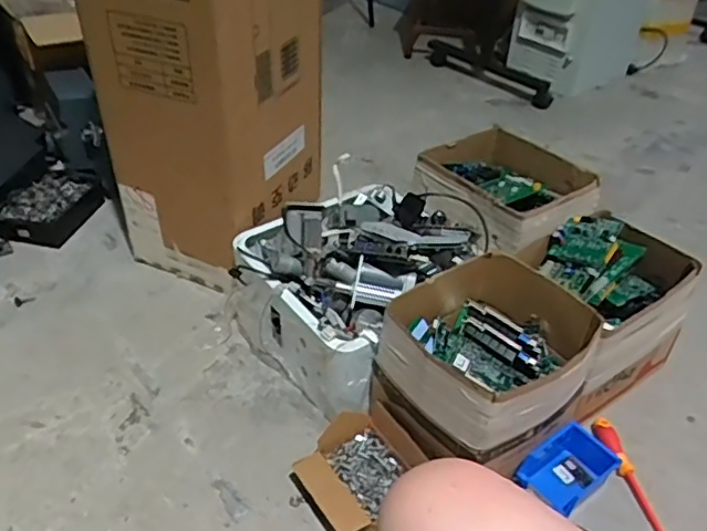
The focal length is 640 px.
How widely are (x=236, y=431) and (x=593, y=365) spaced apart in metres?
0.628

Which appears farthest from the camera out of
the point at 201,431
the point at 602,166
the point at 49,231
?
the point at 602,166

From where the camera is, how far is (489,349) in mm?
1023

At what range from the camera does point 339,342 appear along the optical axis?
105.1cm

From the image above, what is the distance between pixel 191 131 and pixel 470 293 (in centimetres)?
57.3

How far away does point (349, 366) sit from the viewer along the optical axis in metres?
1.066

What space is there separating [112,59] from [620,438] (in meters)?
1.121

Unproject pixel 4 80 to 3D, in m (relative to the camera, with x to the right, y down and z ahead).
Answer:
(-1.025, -0.545, 1.868)

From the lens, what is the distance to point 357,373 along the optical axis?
3.544 ft

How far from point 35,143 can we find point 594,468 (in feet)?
4.639

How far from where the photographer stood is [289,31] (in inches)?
45.35

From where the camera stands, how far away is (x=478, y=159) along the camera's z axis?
1.366m

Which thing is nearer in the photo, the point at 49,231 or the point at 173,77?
the point at 173,77

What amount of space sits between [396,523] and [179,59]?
33.66 inches

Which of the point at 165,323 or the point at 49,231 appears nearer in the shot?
the point at 165,323

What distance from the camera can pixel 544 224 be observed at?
1.153 m

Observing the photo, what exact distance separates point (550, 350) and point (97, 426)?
814 millimetres

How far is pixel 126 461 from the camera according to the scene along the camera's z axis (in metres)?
1.095

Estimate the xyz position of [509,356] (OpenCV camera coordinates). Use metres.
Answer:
(0.247, 0.144, 1.009)

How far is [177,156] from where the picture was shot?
120.7 centimetres

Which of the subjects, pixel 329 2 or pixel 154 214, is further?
pixel 329 2

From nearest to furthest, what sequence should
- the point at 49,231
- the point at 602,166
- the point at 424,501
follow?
1. the point at 424,501
2. the point at 49,231
3. the point at 602,166

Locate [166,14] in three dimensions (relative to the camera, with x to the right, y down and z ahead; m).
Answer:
(-0.303, -0.406, 1.034)
